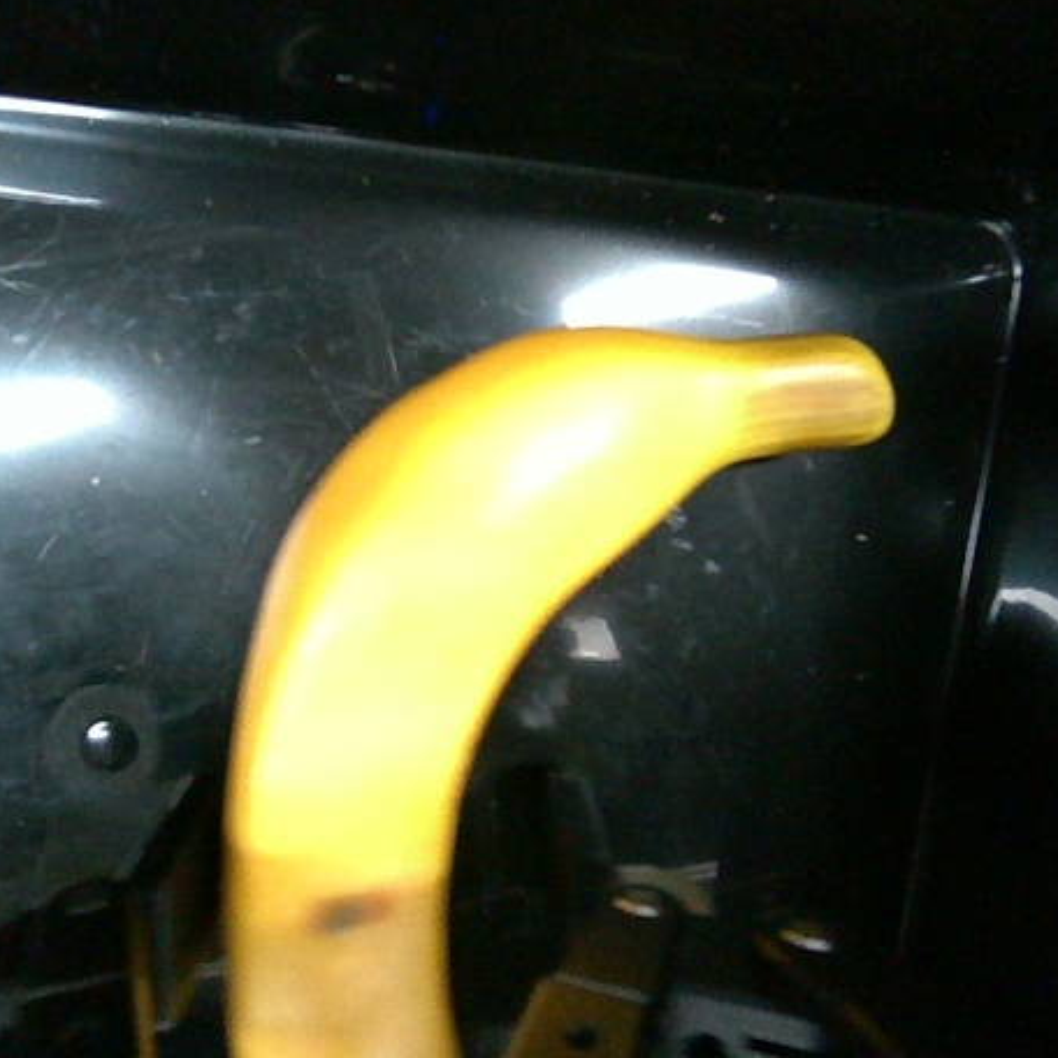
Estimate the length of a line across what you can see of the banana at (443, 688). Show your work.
Real span ≈ 12.0 cm
Edge pixels: (228, 1003), (685, 337)
Span in pixels = √((685 - 228)² + (1003 - 337)²) = 808 px
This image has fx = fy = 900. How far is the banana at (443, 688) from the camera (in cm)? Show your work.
Depth = focal length × real span / span in pixels = 900 × 12.0 / 808 = 13.4 cm
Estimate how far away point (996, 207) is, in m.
0.153
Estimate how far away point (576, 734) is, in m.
0.162
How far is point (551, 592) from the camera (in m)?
0.132
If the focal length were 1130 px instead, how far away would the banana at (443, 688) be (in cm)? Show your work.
Depth = focal length × real span / span in pixels = 1130 × 12.0 / 808 = 16.8 cm
